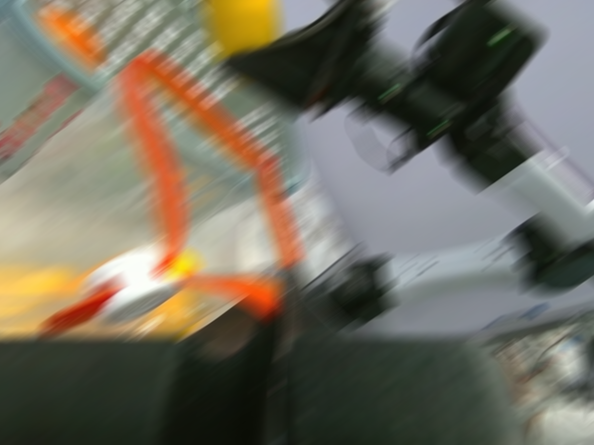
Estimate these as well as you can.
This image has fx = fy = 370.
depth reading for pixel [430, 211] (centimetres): 81.3
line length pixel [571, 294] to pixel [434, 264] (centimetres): 39.8
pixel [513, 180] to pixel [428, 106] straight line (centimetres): 13.5
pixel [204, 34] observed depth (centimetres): 39.3
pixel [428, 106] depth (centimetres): 32.1
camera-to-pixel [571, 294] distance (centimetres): 72.0
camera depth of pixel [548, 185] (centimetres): 38.1
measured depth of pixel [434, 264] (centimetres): 53.7
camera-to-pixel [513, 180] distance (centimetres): 37.6
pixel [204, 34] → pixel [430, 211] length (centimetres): 60.4
